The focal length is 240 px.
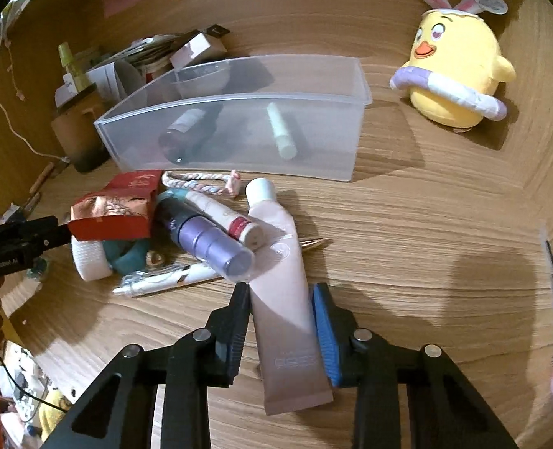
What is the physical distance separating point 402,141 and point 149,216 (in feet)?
0.817

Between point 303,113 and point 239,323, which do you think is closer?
point 239,323

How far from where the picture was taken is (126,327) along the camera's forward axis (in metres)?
0.122

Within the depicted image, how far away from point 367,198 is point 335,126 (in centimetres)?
6.0

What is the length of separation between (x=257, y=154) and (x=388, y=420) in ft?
0.611

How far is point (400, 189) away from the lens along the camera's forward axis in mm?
176

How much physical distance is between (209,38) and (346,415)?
45.8 centimetres

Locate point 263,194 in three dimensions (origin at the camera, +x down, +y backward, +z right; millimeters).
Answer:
(-20, -155, -9)

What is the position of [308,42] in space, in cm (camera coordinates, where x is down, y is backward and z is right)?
(-30.1, -30.3, 5.2)

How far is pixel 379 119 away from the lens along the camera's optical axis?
0.256 meters

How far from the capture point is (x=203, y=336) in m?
0.074

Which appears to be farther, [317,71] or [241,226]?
[317,71]

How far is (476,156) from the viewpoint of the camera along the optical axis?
201 millimetres

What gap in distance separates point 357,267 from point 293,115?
0.108 meters

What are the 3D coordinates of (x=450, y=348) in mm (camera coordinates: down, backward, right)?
(69, -93, 99)

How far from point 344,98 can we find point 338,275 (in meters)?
0.110

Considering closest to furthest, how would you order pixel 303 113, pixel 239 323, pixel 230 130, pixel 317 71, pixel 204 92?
pixel 239 323, pixel 303 113, pixel 230 130, pixel 317 71, pixel 204 92

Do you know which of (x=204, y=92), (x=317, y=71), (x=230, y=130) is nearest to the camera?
(x=230, y=130)

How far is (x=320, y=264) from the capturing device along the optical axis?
140 mm

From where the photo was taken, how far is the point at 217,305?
0.425 ft

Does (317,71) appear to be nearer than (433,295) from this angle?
No

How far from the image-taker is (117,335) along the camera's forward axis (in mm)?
118

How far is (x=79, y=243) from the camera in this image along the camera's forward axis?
11.9 centimetres
